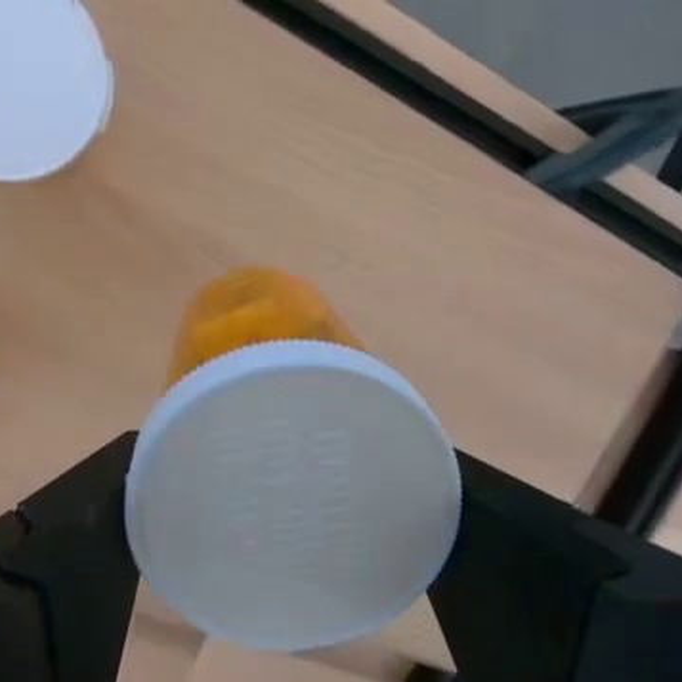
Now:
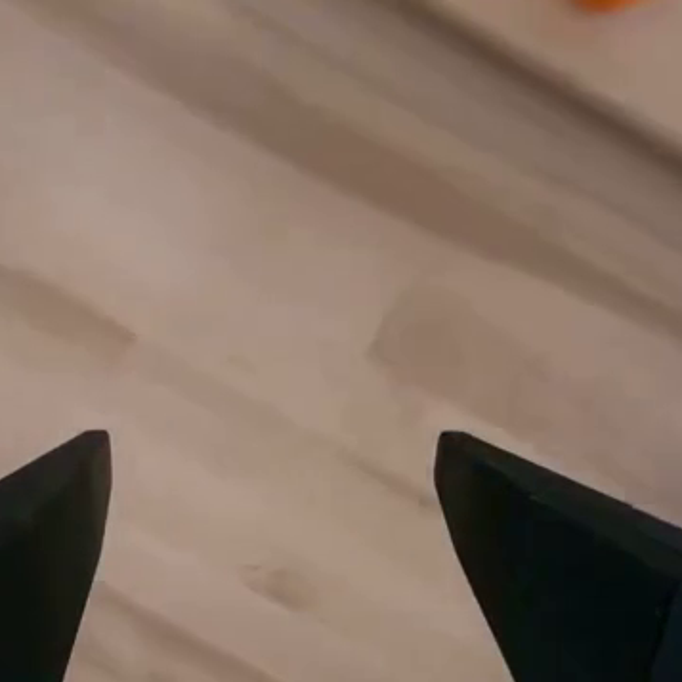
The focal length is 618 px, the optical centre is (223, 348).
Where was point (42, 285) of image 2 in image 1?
out of view
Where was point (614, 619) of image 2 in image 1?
on the gripper
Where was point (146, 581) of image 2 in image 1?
out of view
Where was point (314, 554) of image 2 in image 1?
out of view
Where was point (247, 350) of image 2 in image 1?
out of view
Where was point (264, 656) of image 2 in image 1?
out of view
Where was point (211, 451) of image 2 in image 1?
out of view
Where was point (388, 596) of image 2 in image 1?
out of view
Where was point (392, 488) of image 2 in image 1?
out of view
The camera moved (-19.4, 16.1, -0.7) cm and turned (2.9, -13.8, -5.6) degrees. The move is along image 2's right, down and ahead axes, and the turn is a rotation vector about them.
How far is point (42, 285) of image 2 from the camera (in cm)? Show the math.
Same point in image 1: out of view, so can't triangulate
Estimated depth ≈ 31.6 cm
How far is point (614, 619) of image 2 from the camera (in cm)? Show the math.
Same point in image 1: it moves with the camera, so can't triangulate
Estimated depth ≈ 6.5 cm
